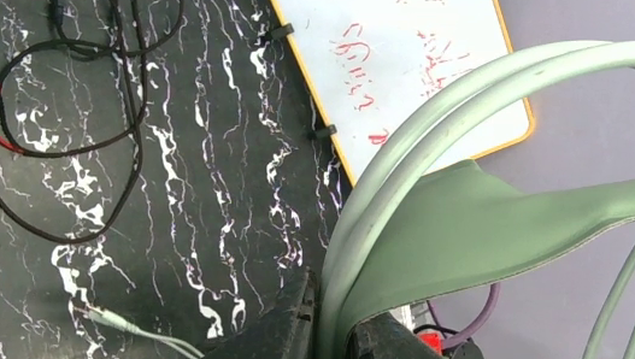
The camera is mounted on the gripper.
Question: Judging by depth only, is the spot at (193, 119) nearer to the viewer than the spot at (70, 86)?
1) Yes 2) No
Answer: 2)

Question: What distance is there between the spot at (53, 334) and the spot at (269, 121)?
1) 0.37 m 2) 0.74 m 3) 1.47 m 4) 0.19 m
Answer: 1)

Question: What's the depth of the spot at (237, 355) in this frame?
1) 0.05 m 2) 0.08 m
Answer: 2)

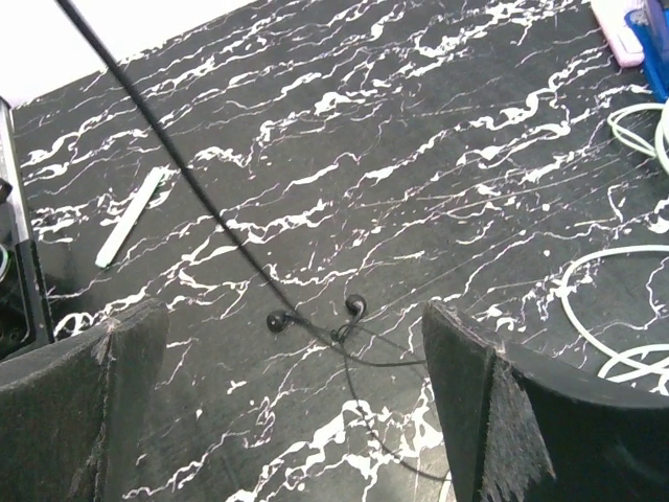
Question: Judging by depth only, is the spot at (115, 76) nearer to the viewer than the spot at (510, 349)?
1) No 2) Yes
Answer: 1)

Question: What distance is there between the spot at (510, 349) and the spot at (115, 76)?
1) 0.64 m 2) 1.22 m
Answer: 1)

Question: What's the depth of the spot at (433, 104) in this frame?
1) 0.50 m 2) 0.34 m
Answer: 1)

